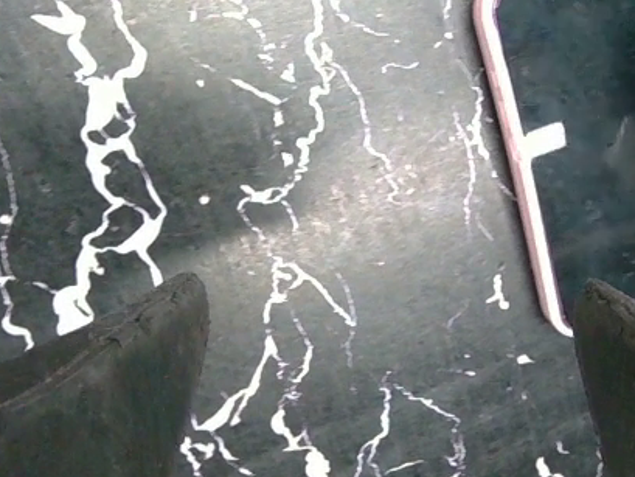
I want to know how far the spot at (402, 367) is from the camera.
about 27 centimeters
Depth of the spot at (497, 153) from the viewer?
about 26 centimeters
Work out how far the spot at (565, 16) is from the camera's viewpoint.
about 24 centimeters
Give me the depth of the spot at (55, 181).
about 22 centimeters
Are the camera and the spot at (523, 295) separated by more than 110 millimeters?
yes
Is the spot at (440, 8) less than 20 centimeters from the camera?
no
